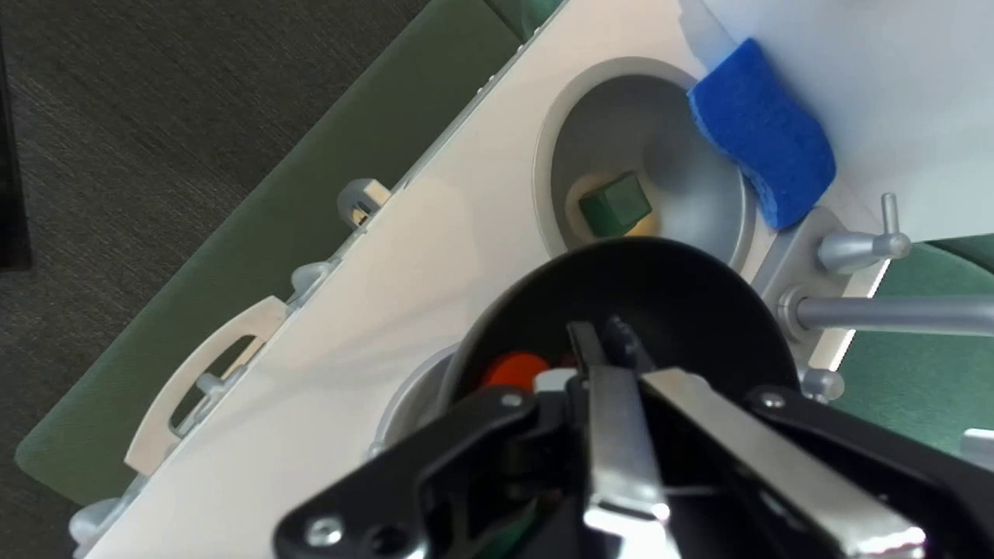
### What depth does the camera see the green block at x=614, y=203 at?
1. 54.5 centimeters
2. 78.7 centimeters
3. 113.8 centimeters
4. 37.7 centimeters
4

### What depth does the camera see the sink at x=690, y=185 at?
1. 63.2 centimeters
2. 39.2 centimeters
2

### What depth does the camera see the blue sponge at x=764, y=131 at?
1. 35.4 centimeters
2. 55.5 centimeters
1

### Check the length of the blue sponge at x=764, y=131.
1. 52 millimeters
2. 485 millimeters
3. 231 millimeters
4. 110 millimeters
4

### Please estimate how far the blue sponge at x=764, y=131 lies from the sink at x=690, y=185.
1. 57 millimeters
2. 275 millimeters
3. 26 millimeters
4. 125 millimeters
1

